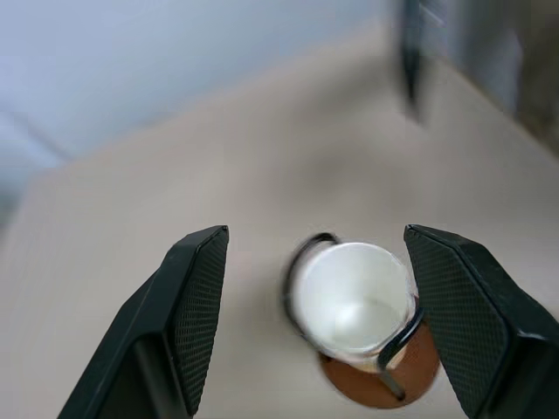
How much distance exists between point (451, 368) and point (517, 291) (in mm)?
26

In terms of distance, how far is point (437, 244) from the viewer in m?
0.09

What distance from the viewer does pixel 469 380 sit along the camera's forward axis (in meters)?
0.07

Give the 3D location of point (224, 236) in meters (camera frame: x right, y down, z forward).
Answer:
(-0.016, 0.008, 0.100)

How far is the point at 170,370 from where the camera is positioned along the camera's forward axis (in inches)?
2.44

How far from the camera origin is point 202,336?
7.6 cm

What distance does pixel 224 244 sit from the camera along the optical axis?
0.10 metres

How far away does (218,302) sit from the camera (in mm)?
94

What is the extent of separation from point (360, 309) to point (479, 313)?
0.25 m

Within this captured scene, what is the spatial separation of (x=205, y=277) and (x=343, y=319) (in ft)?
0.83

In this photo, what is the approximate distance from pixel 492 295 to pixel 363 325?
9.93 inches

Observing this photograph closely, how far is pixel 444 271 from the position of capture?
0.08 metres

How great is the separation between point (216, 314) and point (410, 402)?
0.24m

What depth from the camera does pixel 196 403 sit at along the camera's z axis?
72 millimetres

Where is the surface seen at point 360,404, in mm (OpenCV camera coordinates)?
(64, 154, 270)

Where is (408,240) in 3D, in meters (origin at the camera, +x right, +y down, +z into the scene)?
(0.040, 0.009, 0.107)

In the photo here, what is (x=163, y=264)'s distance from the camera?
2.92 inches
